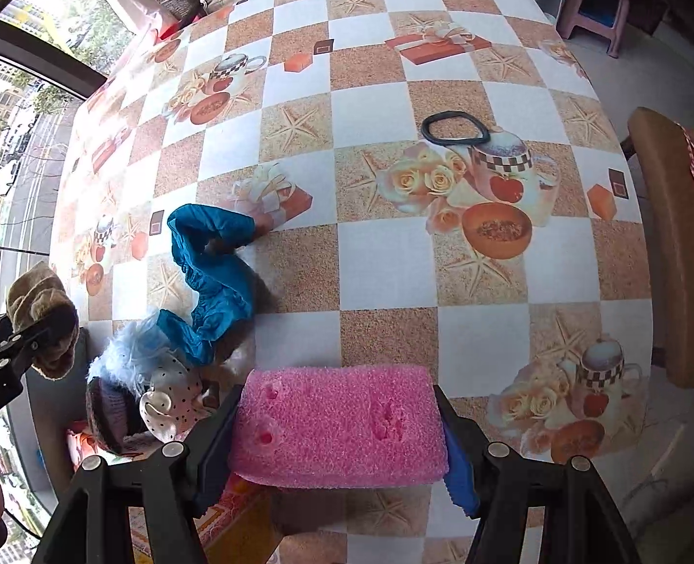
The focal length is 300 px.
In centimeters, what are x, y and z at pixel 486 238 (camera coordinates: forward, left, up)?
(19.1, -9.6, 3.1)

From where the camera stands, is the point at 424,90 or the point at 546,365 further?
the point at 424,90

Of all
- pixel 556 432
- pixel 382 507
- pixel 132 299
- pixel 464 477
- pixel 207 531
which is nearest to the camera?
pixel 464 477

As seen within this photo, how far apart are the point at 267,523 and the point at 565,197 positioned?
1.124 ft

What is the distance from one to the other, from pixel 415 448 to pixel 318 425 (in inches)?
1.23

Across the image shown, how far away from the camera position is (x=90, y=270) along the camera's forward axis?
0.281 m

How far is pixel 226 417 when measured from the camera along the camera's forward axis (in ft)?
0.269

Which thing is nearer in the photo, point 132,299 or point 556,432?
point 556,432

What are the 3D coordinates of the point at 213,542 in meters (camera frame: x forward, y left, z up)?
(0.110, 0.076, -0.147)

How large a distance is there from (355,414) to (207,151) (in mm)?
272

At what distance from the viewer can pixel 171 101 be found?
10.86 inches

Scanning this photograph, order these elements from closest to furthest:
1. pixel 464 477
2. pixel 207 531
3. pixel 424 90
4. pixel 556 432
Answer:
pixel 464 477
pixel 207 531
pixel 556 432
pixel 424 90

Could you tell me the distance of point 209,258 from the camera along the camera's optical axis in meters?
0.210

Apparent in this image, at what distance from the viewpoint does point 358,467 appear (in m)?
0.076

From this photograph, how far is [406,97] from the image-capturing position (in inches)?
8.37

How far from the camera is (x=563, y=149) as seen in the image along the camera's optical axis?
180 mm

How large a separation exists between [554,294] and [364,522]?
0.226m

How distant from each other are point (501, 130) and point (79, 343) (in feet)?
1.637

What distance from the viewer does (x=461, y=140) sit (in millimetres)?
198

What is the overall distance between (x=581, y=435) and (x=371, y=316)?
0.632 ft

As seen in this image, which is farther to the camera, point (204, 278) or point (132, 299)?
point (132, 299)

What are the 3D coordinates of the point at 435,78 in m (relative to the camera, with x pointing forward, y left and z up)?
(0.209, -0.077, 0.177)

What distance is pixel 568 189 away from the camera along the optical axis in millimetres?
178
